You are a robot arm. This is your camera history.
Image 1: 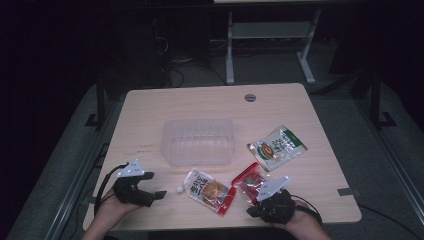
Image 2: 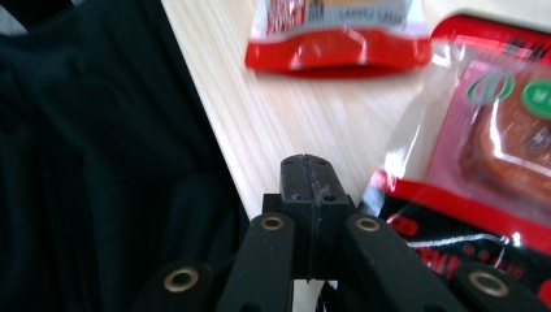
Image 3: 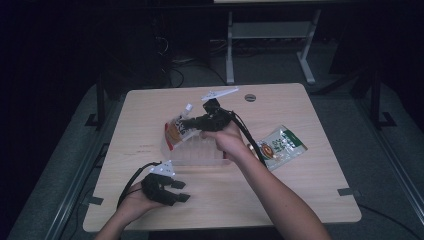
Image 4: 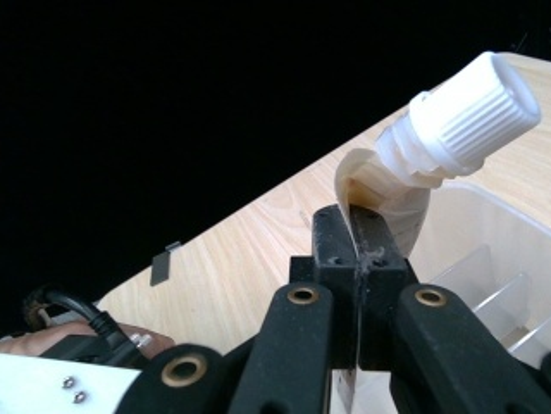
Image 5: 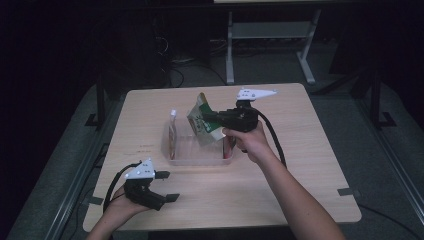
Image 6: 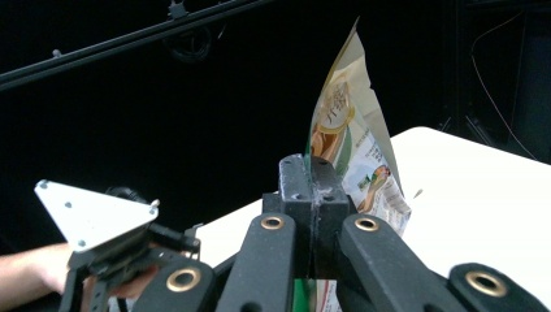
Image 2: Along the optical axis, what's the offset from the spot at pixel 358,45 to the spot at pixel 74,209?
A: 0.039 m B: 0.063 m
B
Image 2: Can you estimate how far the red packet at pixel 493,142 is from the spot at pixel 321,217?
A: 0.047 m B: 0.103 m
B
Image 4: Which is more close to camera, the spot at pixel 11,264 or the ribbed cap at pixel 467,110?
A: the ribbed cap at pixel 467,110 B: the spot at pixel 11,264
A
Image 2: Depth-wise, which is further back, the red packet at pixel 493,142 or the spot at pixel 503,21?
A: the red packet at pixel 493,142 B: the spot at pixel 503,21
B
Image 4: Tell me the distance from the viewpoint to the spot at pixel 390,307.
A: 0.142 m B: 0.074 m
B
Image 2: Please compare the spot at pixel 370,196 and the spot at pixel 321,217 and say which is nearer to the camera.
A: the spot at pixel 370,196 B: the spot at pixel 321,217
B
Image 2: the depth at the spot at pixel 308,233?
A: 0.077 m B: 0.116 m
A
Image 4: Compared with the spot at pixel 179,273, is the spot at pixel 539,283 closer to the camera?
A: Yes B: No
A
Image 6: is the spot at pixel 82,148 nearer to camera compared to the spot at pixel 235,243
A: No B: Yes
A
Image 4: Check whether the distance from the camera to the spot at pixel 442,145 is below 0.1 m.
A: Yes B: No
A
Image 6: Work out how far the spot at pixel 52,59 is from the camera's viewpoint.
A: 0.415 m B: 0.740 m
B
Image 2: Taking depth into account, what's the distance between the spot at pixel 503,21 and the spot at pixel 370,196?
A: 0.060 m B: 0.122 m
B
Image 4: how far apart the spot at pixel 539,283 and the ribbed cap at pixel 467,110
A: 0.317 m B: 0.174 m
B
